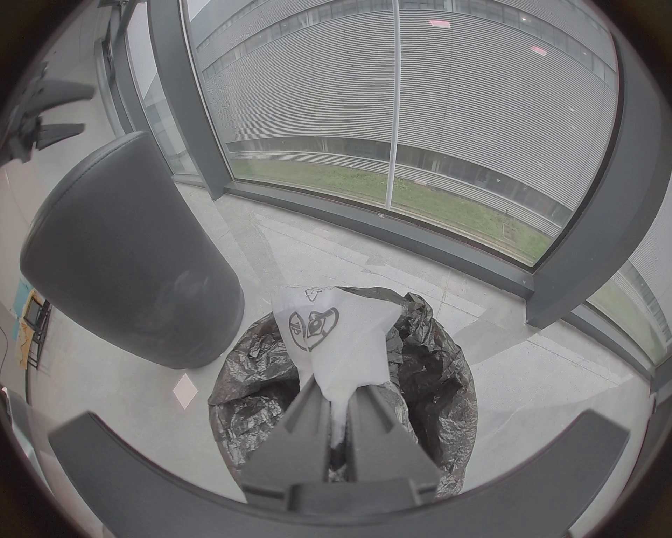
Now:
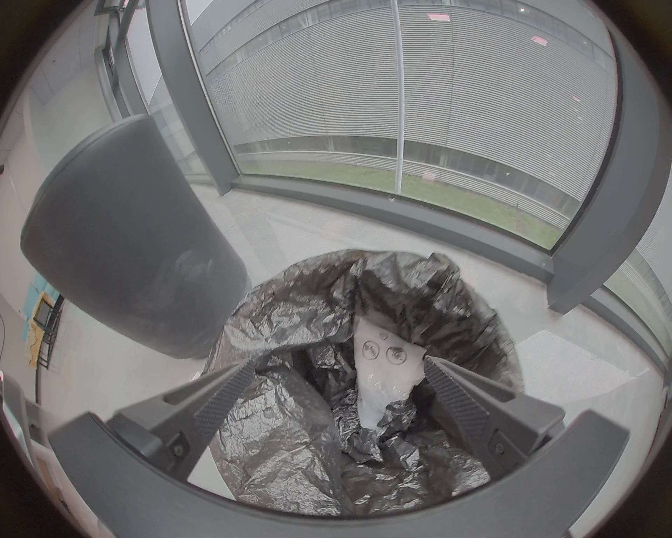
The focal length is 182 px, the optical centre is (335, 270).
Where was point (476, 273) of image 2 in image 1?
[459, 289]
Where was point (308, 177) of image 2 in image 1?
[301, 186]
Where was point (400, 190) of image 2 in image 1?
[390, 202]
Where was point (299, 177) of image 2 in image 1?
[292, 186]
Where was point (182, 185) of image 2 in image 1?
[178, 204]
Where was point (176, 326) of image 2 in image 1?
[175, 341]
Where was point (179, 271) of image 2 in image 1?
[177, 291]
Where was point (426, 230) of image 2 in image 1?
[413, 247]
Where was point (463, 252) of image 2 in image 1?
[447, 268]
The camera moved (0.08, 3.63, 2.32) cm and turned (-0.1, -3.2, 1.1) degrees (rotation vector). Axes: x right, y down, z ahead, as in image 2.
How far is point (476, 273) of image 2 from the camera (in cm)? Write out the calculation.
In image 1: (459, 289)
Lens distortion: too large to triangulate
Depth by eye: about 38.8 cm
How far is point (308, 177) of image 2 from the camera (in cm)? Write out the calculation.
In image 1: (301, 186)
Lens distortion: too large to triangulate
Depth by eye: about 68.7 cm
